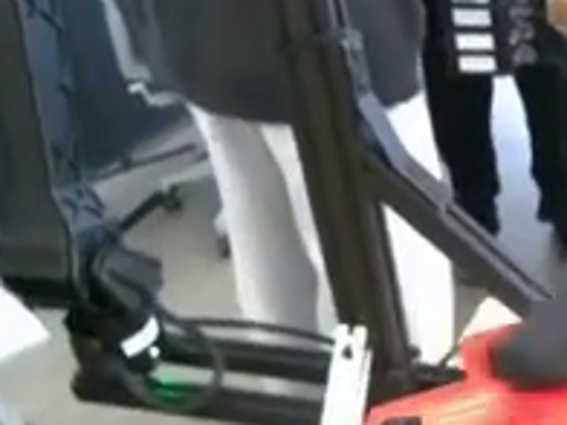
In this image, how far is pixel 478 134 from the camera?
198.5cm

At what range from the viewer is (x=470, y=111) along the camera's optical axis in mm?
1964

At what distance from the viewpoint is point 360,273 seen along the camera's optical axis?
602 millimetres

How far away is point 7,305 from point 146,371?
0.33 meters

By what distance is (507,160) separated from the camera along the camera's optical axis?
2013 millimetres

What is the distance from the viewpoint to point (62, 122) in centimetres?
74.8

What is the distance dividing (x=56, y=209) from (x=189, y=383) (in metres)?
0.17

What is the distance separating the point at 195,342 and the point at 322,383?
0.12 meters

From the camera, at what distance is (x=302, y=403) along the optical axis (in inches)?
28.80

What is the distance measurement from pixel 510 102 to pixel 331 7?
1.47m

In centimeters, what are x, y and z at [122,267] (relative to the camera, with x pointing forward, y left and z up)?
(77.0, 11.6, -4.4)

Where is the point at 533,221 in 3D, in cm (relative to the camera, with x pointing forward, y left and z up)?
(201.3, -53.9, -1.4)

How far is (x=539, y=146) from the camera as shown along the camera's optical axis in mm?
1910

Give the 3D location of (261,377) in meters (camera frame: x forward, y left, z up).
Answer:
(0.777, 0.015, -0.132)

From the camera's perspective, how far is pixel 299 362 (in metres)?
0.77

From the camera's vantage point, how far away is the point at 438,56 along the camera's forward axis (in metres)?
1.87
